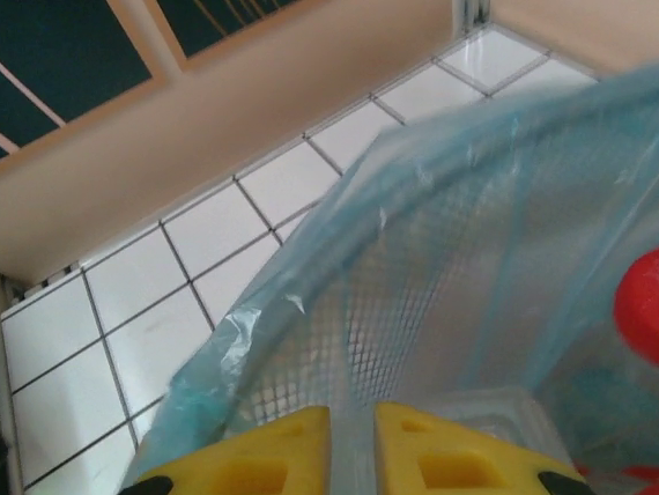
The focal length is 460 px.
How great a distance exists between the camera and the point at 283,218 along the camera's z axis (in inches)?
19.52

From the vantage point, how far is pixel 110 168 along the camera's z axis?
0.547 metres

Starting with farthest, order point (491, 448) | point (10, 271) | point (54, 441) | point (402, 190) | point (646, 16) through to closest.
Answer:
point (10, 271) > point (646, 16) > point (54, 441) > point (402, 190) > point (491, 448)

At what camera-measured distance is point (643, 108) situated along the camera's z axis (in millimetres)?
112

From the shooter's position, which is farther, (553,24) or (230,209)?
(553,24)

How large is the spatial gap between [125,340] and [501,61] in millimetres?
537

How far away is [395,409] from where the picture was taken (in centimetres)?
8.3

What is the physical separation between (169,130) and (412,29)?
0.362 meters

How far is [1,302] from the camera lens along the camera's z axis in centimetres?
52.8

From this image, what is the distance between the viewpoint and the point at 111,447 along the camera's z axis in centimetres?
38.8

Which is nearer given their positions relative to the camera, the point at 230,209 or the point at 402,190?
the point at 402,190

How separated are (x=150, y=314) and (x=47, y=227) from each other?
0.203m

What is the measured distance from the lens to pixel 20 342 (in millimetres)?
480

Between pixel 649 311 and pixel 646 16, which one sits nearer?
pixel 649 311

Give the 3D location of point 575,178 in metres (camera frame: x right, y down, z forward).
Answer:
(0.066, -0.018, 0.120)

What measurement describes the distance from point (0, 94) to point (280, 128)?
306 mm

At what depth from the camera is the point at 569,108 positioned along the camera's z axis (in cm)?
11.0

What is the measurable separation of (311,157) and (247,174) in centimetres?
8.0

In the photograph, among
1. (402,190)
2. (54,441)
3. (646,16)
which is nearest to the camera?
(402,190)

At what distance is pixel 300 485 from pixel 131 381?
0.414 metres

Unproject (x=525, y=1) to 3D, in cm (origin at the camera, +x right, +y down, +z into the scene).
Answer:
(25.6, -32.1, 59.4)

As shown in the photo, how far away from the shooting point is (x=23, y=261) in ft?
1.857

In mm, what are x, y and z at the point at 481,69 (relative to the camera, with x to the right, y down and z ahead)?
(189, -220, 565)
